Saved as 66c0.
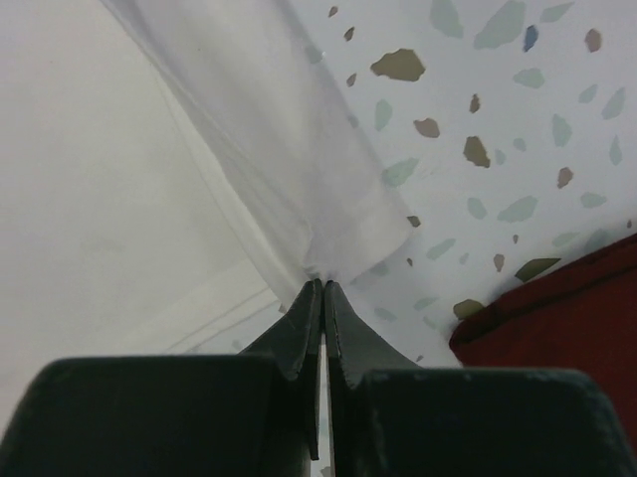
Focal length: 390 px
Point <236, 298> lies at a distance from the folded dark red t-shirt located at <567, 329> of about 18 centimeters.
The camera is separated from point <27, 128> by 18 centimeters.
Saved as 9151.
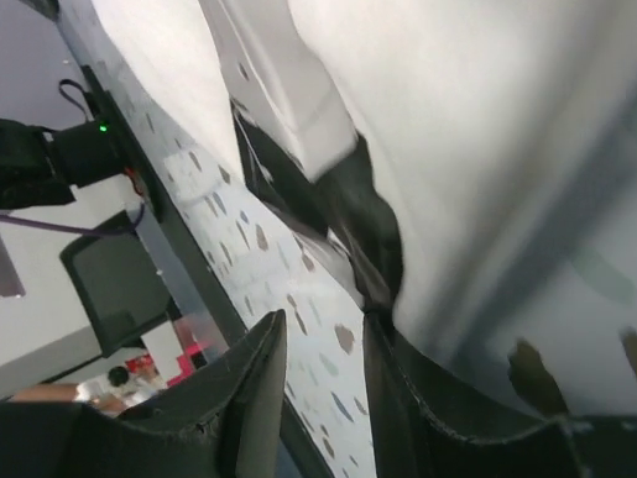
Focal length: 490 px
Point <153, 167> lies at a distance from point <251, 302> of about 21 centimeters.
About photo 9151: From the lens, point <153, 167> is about 47 centimeters away.
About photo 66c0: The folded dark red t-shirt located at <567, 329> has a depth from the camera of 21 centimeters.
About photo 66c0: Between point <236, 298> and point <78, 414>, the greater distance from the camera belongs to point <236, 298>.
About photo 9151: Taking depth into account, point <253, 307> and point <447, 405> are 26 centimeters apart.
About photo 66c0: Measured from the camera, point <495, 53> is 19 centimeters away.
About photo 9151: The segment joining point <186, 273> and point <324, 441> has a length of 30 centimeters.
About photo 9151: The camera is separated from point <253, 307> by 33 centimeters.
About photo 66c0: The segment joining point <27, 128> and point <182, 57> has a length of 8 centimeters.
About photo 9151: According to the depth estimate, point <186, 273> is 56 centimeters from the camera.
